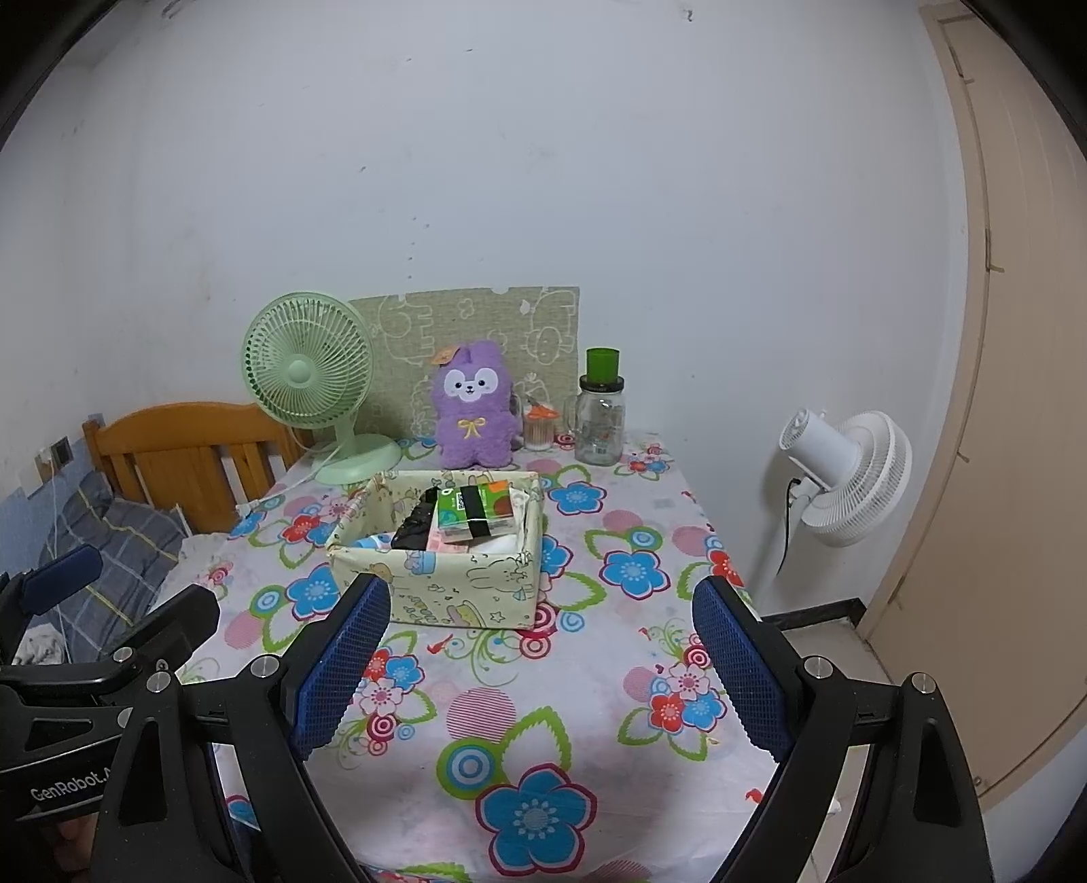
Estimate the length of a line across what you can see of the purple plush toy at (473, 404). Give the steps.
Actual size ≈ 12.7 cm
Endpoints: (435, 408), (510, 402)
Apparent size = √((510 − 435)² + (408 − 402)²) = 75 px
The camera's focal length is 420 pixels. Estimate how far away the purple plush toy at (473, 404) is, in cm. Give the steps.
Distance from the camera = focal length × actual size ÷ apparent size = 420 × 12.7 ÷ 75 = 71.1 cm
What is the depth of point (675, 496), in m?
0.603
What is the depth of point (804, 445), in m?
0.650
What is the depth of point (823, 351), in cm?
73.2
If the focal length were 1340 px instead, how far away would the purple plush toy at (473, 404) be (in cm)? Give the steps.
Distance from the camera = focal length × actual size ÷ apparent size = 1340 × 12.7 ÷ 75 = 226.9 cm
